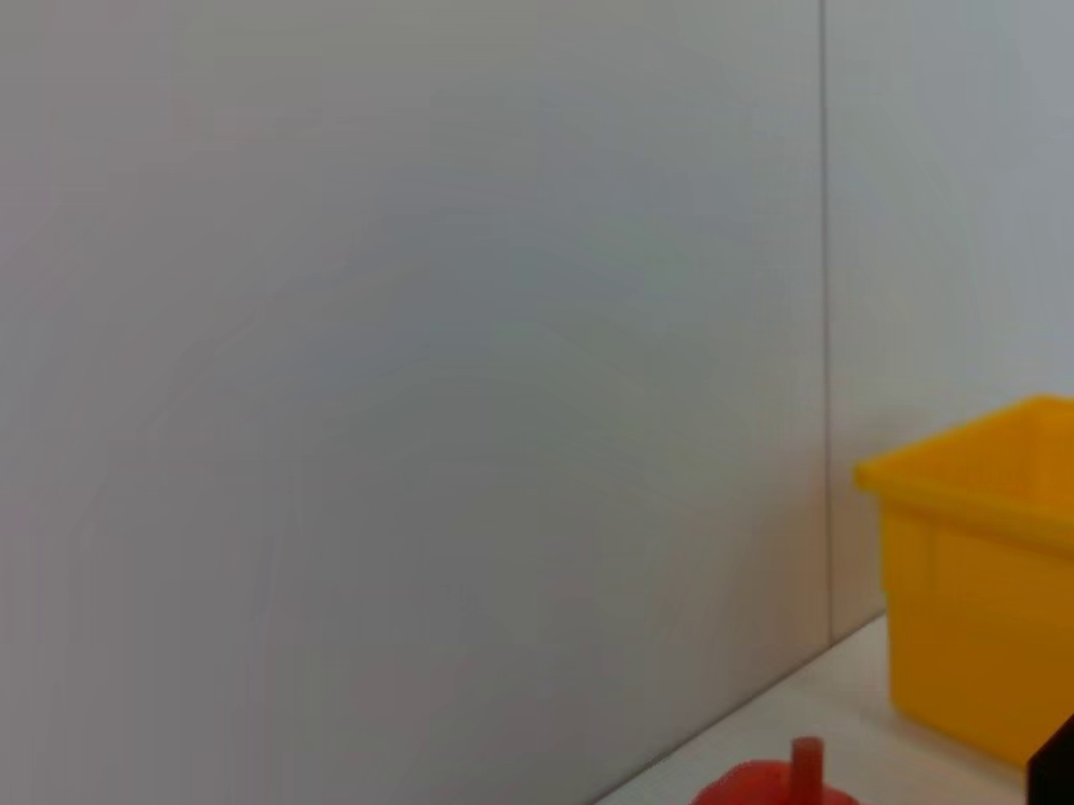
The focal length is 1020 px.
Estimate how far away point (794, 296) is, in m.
0.458
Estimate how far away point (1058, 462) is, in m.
0.488
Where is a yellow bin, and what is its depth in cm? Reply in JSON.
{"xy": [975, 498], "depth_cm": 38.6}
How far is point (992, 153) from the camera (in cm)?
55.3
